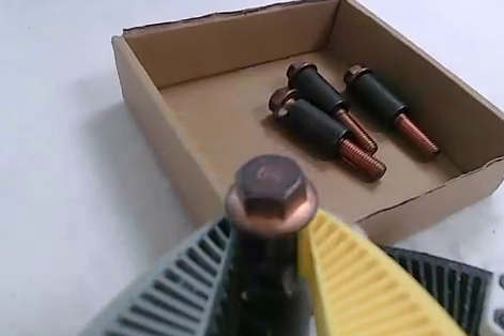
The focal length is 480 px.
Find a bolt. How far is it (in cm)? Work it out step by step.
Position in the image: (363, 85)
Endpoints: (348, 71), (435, 155)
Size in the image = sqrt((435 - 348)^2 + (155 - 71)^2) = 121 px
Real size: about 7.2 cm
Depth = focal length * real size / size in the image = 480 * 7.2 / 121 = 28.6 cm
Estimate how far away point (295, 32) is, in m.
0.310
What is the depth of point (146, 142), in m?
0.253
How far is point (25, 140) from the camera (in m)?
0.243
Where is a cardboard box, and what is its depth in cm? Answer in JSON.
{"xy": [199, 77], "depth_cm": 29.2}
